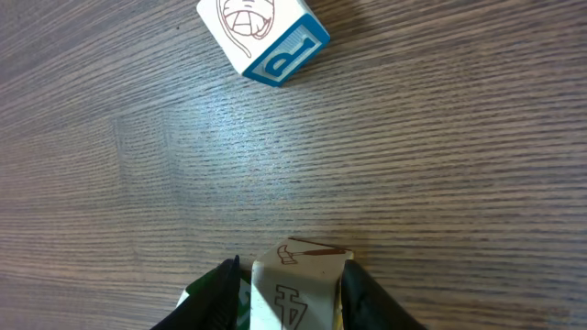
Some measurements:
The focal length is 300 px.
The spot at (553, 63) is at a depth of 9.1 cm.
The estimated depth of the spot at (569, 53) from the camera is 9.0 cm.
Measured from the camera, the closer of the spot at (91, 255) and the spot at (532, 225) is the spot at (532, 225).
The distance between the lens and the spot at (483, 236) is 10.2 cm.
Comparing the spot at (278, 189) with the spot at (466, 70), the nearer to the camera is the spot at (466, 70).
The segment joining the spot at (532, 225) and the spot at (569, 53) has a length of 5.5 cm.
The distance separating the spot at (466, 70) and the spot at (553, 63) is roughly 2.3 cm.
